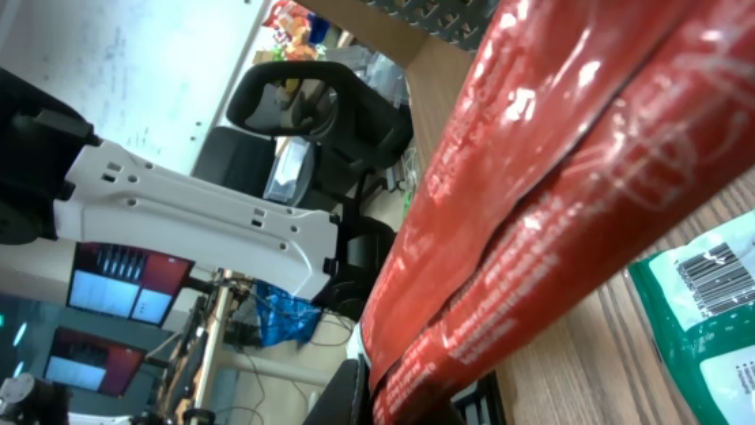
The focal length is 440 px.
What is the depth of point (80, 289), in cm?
151.4
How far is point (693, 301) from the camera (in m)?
0.26
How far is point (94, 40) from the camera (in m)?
2.40
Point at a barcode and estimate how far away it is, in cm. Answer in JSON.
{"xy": [718, 279], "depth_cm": 25.3}
